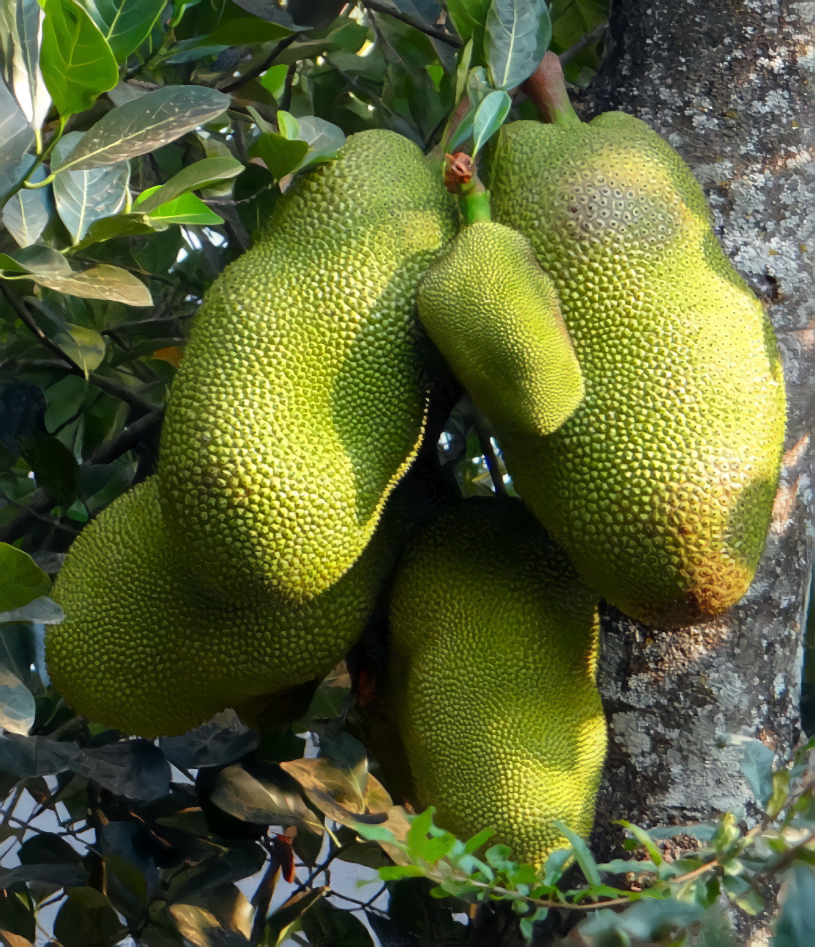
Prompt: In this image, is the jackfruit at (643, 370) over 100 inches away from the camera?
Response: no

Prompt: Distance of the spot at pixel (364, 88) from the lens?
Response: 57.1 inches

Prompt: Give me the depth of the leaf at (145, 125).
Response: 40.1 inches

